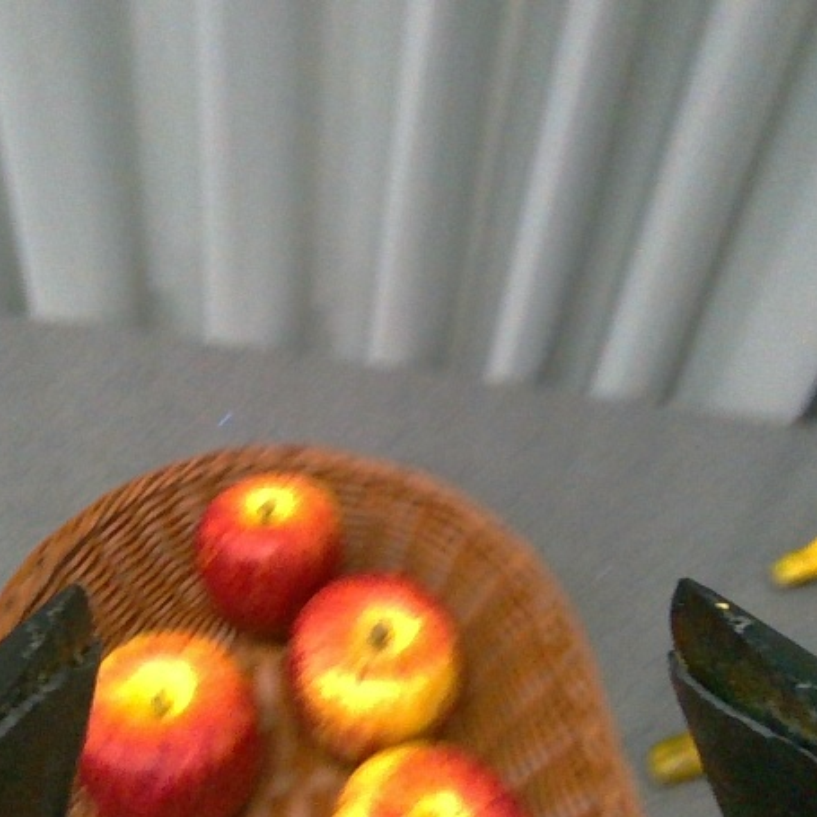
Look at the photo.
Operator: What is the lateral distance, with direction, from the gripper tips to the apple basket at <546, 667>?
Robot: Right by 3.5 inches
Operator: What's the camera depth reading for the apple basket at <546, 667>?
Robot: Roughly 11.2 inches
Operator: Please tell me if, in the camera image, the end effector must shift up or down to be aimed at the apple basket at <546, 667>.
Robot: Down
